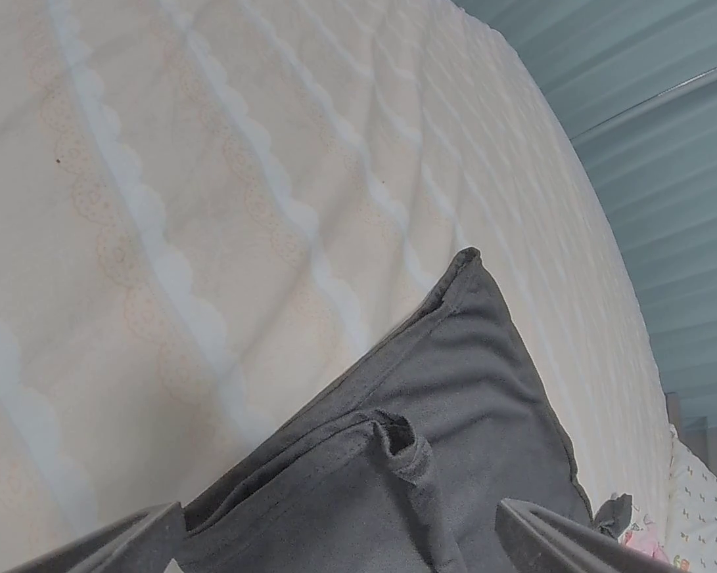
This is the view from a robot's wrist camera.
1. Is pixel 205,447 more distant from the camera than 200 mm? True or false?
False.
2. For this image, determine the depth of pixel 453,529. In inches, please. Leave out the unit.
7.0
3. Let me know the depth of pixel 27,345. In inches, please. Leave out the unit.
3.6
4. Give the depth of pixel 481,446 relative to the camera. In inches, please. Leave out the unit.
8.7
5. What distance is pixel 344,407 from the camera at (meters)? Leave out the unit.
0.162
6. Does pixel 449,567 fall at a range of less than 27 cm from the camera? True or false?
True.
